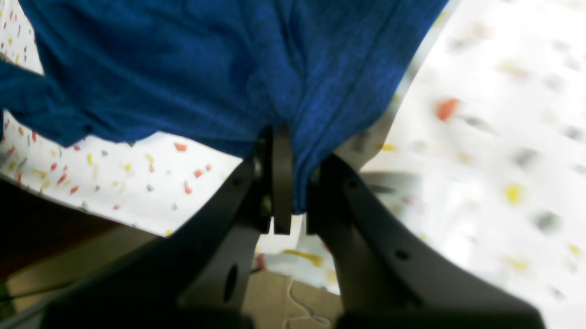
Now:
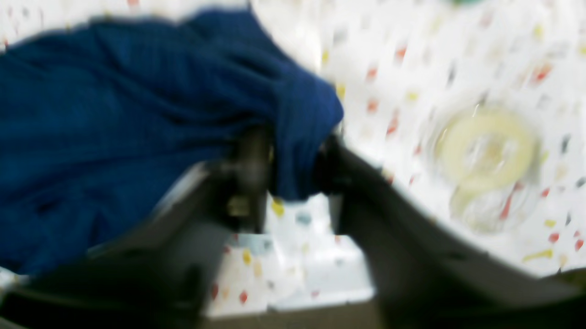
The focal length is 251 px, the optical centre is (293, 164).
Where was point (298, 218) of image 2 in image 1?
[539, 217]
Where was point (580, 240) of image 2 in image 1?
out of view
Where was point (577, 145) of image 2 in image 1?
out of view
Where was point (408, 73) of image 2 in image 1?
out of view
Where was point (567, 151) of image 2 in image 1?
out of view
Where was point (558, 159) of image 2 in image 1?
out of view
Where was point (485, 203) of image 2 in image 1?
out of view
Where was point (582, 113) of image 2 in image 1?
out of view
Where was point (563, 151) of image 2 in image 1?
out of view
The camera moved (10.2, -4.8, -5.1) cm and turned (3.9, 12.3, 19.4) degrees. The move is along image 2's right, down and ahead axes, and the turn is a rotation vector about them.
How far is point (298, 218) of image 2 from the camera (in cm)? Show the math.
Match in image 1: (539, 217)
Lens distortion: small
Corrected for the turn = (539, 217) rotated by (-3.9, -12.3, -19.4) degrees = (457, 161)
Parallax in x = 457 - 298 = 159 px
Pixels from centre = 457 - 293 = 164 px
Depth = (focal length × move right - pixels from centre × move ahead) / parallax = (251 × 10.2 - 164 × (-5.1)) / 159 = (2560.2 - (-836.4)) / 159 = 3396.6 / 159 = 21.4 cm
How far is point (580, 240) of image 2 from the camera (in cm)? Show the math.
Match in image 1: out of view, so can't triangulate
Estimated depth ≈ 19.6 cm
